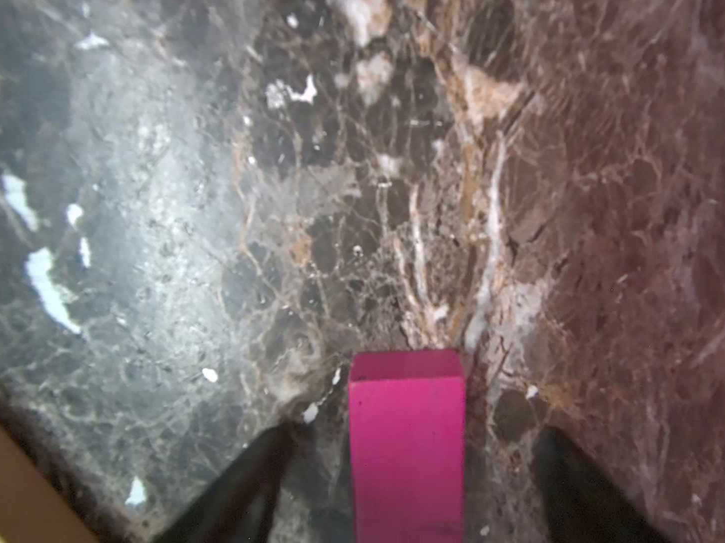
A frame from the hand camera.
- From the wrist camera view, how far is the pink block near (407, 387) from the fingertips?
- roughly 0.024m
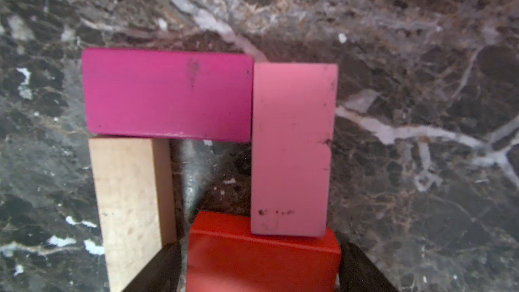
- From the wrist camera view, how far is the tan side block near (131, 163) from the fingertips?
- roughly 0.061m
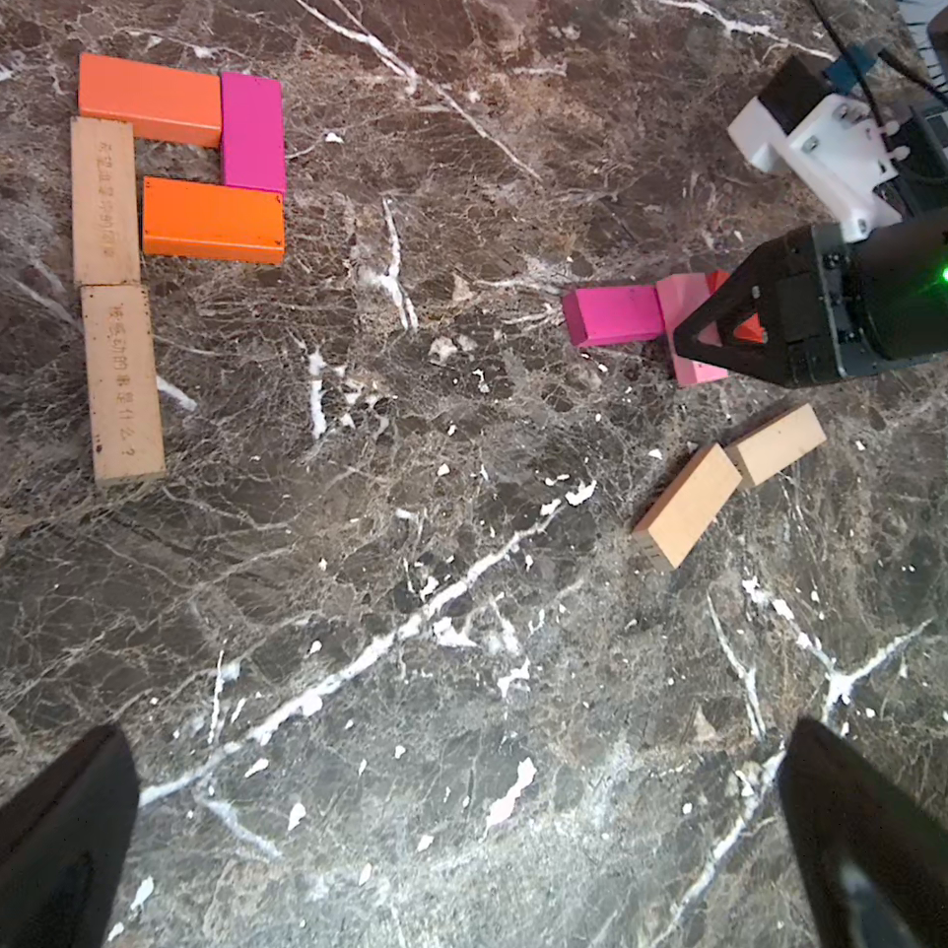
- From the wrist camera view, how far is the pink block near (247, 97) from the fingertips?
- roughly 0.309m
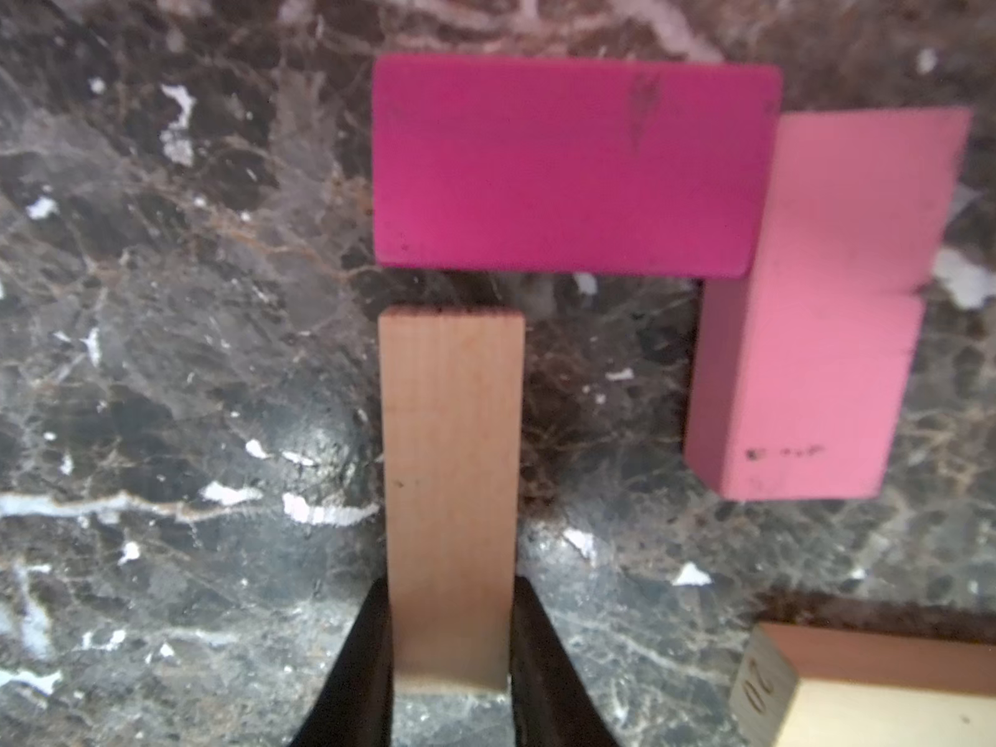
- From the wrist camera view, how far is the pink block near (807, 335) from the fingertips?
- roughly 0.085m
